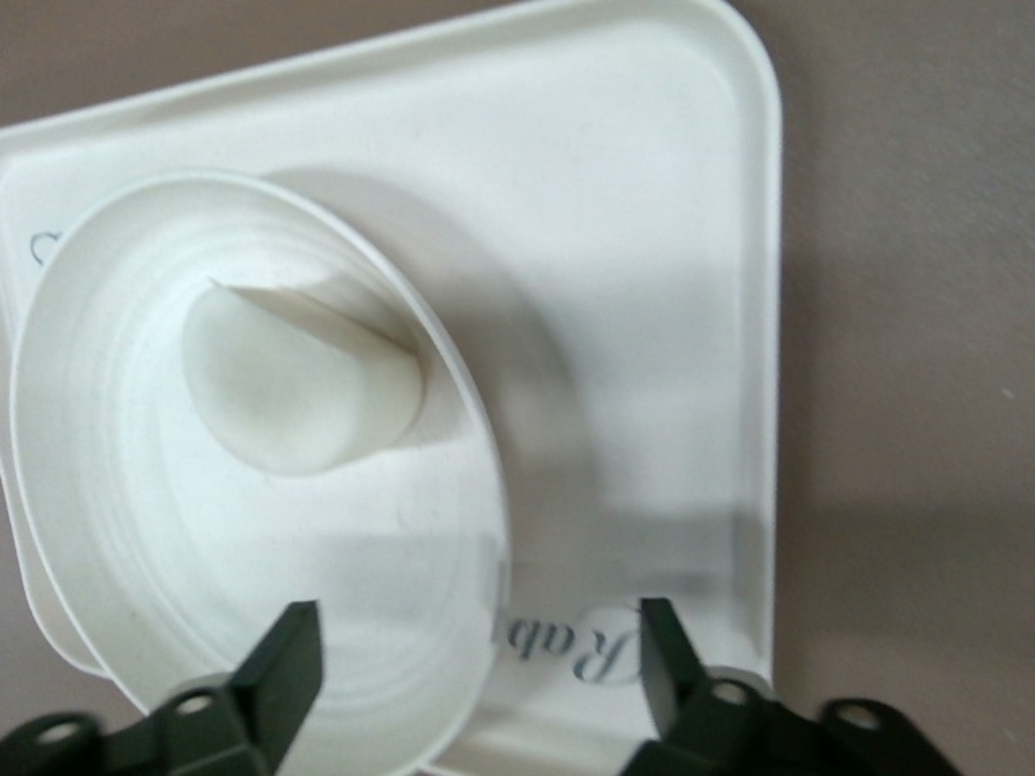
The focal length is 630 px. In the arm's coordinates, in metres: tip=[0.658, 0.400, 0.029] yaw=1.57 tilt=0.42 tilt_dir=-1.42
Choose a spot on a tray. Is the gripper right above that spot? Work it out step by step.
Tray: at (561, 165)
Going straight down, the gripper lands at: (518, 577)
Error right in the picture ≈ 0.015 m
Error up in the picture ≈ 0.115 m
Picture right, in the arm's axes = (cos(yaw), sin(yaw)) = (cos(1.57), sin(1.57)) = (0.001, 1.000)
Picture up, in the arm's axes = (-sin(yaw), cos(yaw)) = (-1.000, 0.001)
Move = error right * picture right + error up * picture up = 0.015 * (0.001, 1.000) + 0.115 * (-1.000, 0.001) = (-0.115, 0.015) m
Goal = tip + move = (0.658, 0.400) + (-0.115, 0.015) = (0.543, 0.415) m
Distance to move = sqrt((-0.115)^2 + 0.015^2) = 0.116 m
Lined up (within 0.02 m)? 0.116 >= 0.02, so no
